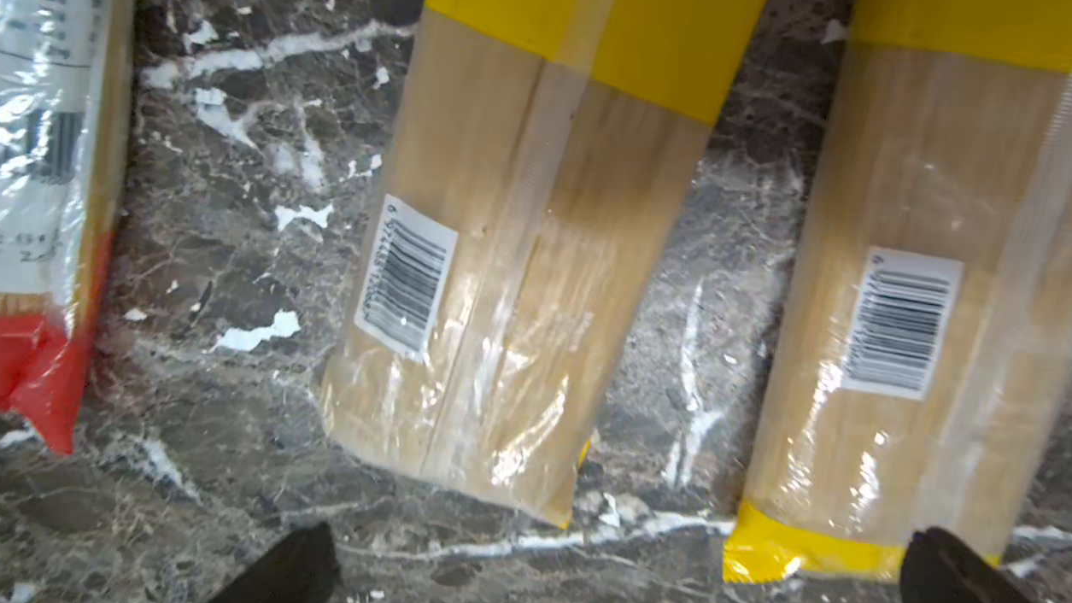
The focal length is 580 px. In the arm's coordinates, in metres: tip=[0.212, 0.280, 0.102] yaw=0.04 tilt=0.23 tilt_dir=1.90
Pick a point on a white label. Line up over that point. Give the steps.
White label: pixel (404, 285)
Spot straight below the gripper: (638, 318)
Gap right in the picture ≈ -0.064 m
Gap up in the picture ≈ 0.018 m
Picture right, in the arm's axes = (cos(yaw), sin(yaw)) = (cos(0.04), sin(0.04)) = (0.999, 0.040)
Picture up, in the arm's axes = (-sin(yaw), cos(yaw)) = (-0.040, 0.999)
Move = gap right × picture right + gap up × picture up = -0.064 × (0.999, 0.040) + 0.018 × (-0.040, 0.999) = (-0.065, 0.015) m
Target = tip + move = (0.212, 0.280) + (-0.065, 0.015) = (0.147, 0.295) m
Distance to move = √((-0.065)² + 0.015²) = 0.067 m
Already lined up (within 0.02 m)? 0.067 ≥ 0.02, so no
